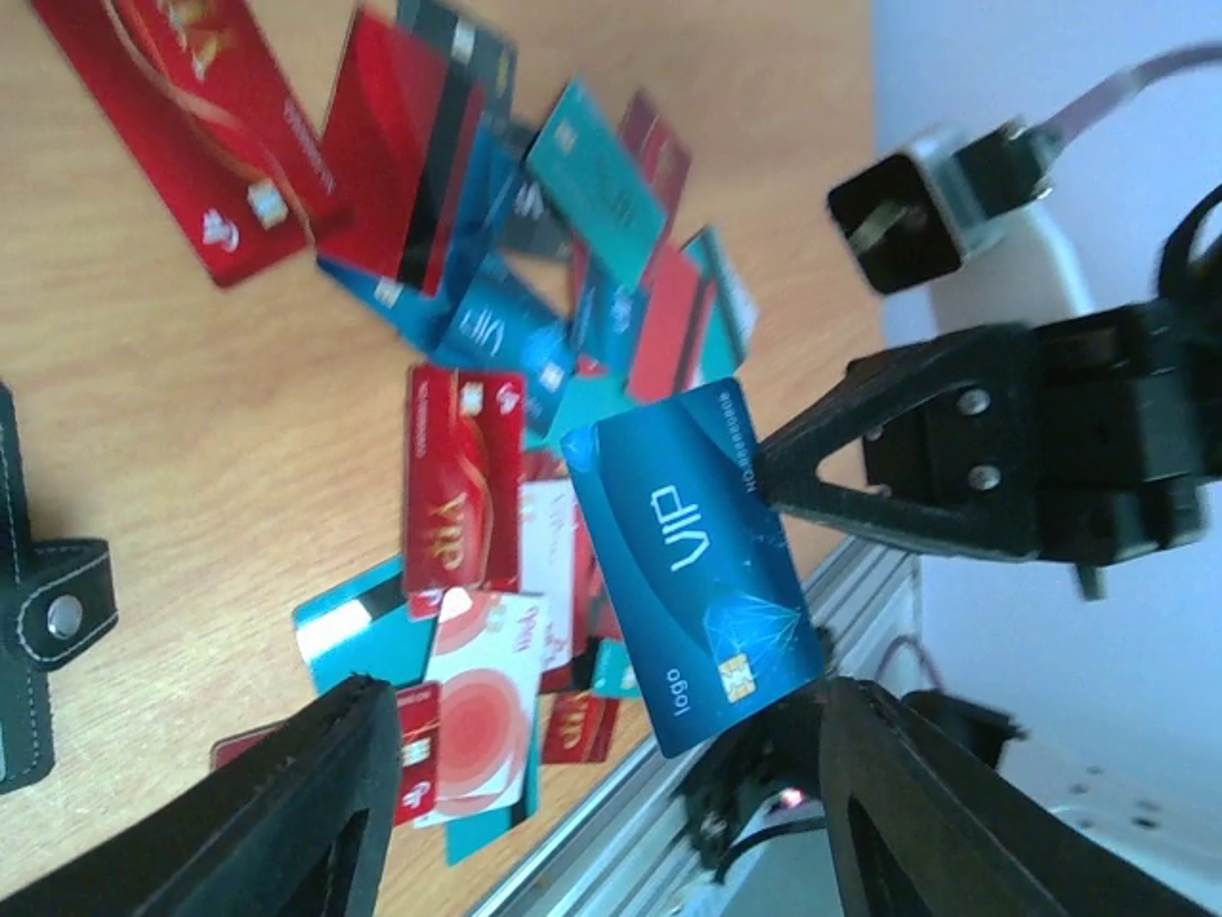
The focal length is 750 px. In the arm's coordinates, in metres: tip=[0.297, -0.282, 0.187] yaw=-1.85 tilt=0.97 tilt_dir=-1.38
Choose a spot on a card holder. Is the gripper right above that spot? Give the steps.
Card holder: at (58, 591)
Spot straight below the gripper: (107, 544)
Error right in the picture ≈ -0.017 m
Error up in the picture ≈ -0.007 m
Picture right, in the arm's axes = (cos(yaw), sin(yaw)) = (cos(-1.85), sin(-1.85)) = (-0.276, -0.961)
Picture up, in the arm's axes = (-sin(yaw), cos(yaw)) = (0.961, -0.276)
Move = error right · picture right + error up · picture up = -0.017 · (-0.276, -0.961) + (-0.007) · (0.961, -0.276) = (-0.002, 0.018) m
New position = tip + move = (0.297, -0.282) + (-0.002, 0.018) = (0.295, -0.264) m
Distance to move = √((-0.002)² + 0.018²) = 0.018 m
Lined up (within 0.02 m)? 0.018 < 0.02, so yes
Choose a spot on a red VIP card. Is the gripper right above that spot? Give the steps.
Red VIP card: at (184, 77)
Spot straight below the gripper: (107, 544)
Error right in the picture ≈ 0.021 m
Error up in the picture ≈ 0.130 m
Picture right, in the arm's axes = (cos(yaw), sin(yaw)) = (cos(-1.85), sin(-1.85)) = (-0.276, -0.961)
Picture up, in the arm's axes = (-sin(yaw), cos(yaw)) = (0.961, -0.276)
Move = error right · picture right + error up · picture up = 0.021 · (-0.276, -0.961) + 0.130 · (0.961, -0.276) = (0.119, -0.056) m
New position = tip + move = (0.297, -0.282) + (0.119, -0.056) = (0.416, -0.338) m
Distance to move = √(0.119² + (-0.056)²) = 0.132 m
Lined up (within 0.02 m)? 0.132 ≥ 0.02, so no
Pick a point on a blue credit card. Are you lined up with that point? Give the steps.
Blue credit card: at (690, 539)
Spot straight below the gripper: (107, 544)
Error right in the picture ≈ 0.086 m
Error up in the picture ≈ 0.006 m
Picture right, in the arm's axes = (cos(yaw), sin(yaw)) = (cos(-1.85), sin(-1.85)) = (-0.276, -0.961)
Picture up, in the arm's axes = (-sin(yaw), cos(yaw)) = (0.961, -0.276)
Move = error right · picture right + error up · picture up = 0.086 · (-0.276, -0.961) + 0.006 · (0.961, -0.276) = (-0.018, -0.084) m
New position = tip + move = (0.297, -0.282) + (-0.018, -0.084) = (0.279, -0.366) m
Distance to move = √((-0.018)² + (-0.084)²) = 0.086 m
Lined up (within 0.02 m)? 0.086 ≥ 0.02, so no
